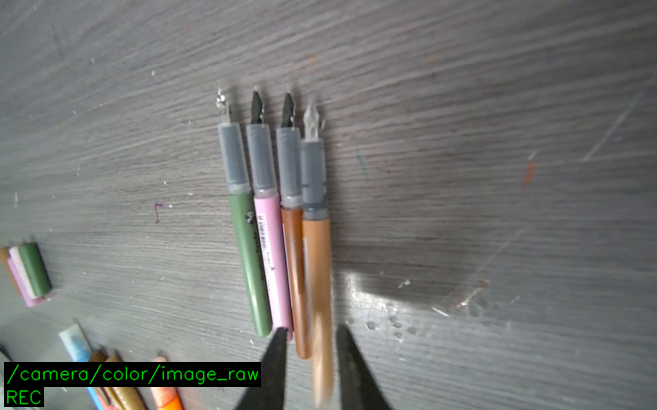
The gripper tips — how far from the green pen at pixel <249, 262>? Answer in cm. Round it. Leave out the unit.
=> 5
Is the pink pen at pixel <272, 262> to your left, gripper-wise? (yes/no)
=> Yes.
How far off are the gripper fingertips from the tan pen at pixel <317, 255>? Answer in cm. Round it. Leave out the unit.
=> 3
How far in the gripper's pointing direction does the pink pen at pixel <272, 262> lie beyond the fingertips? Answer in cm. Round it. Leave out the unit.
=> 3
